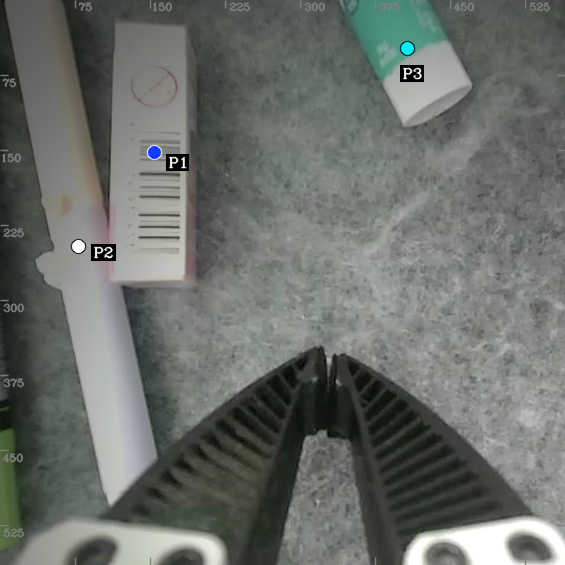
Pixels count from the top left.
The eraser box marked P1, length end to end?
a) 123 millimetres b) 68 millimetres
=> b)
